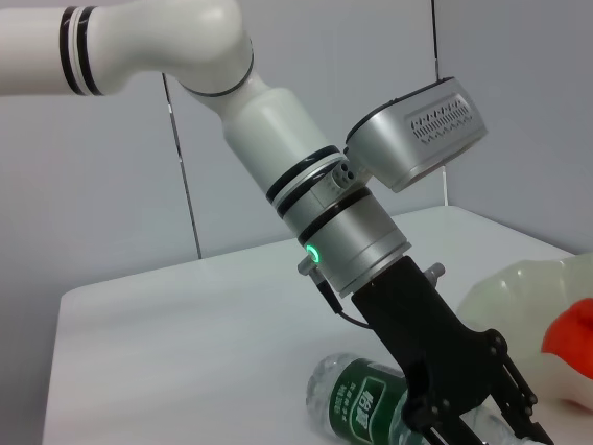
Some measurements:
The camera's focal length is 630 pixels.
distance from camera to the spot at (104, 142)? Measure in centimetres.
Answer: 84.1 centimetres.
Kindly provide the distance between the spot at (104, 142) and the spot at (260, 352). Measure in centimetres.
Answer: Just about 38.2 centimetres.
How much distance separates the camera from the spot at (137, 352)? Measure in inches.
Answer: Roughly 26.2 inches from the viewpoint.
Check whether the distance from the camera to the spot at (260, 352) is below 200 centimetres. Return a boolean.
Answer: True
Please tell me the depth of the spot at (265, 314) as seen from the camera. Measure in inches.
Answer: Roughly 27.9 inches from the viewpoint.
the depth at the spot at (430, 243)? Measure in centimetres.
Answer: Somewhere near 85.0 centimetres.
